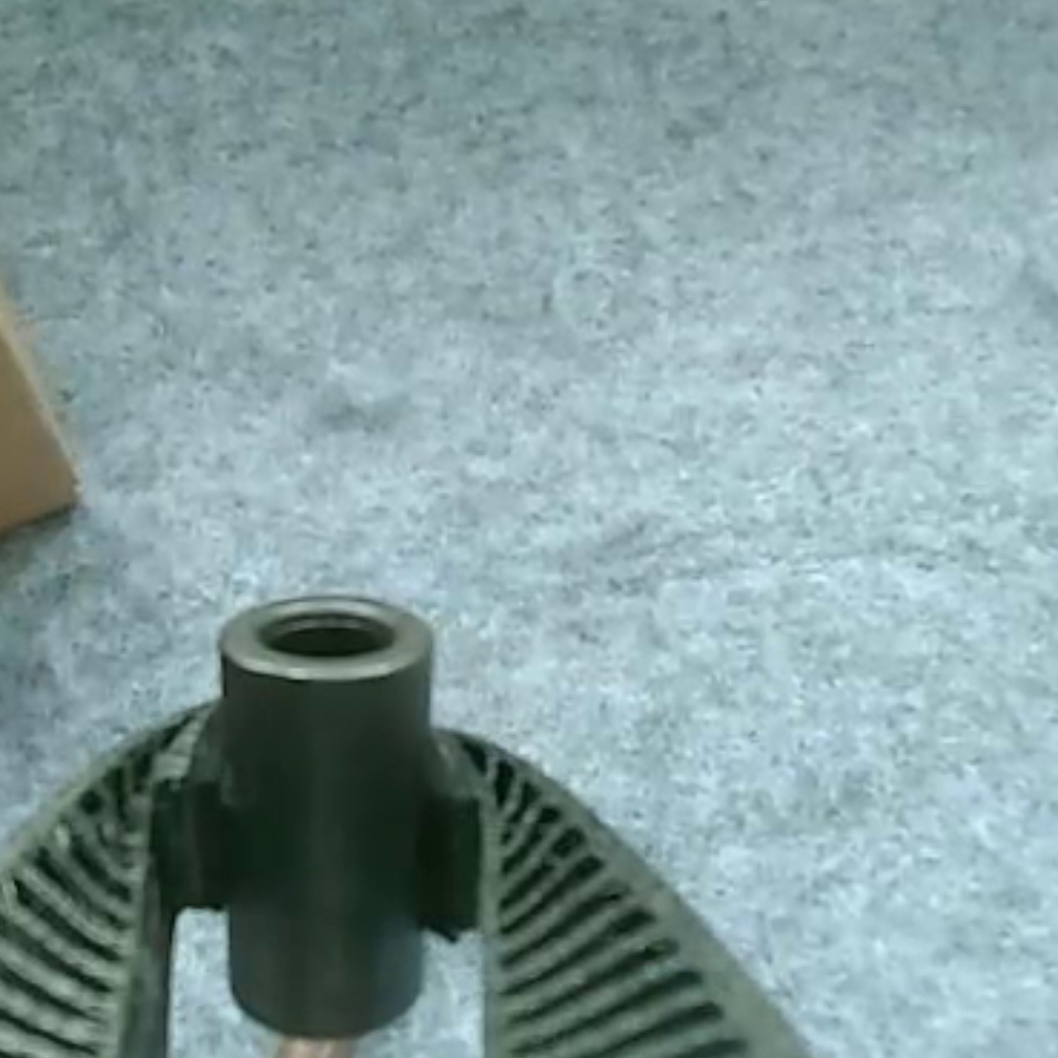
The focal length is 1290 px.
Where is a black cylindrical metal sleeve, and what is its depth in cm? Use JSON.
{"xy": [316, 715], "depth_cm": 10.9}
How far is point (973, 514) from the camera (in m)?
0.214
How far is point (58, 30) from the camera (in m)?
0.287
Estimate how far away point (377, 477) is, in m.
0.222
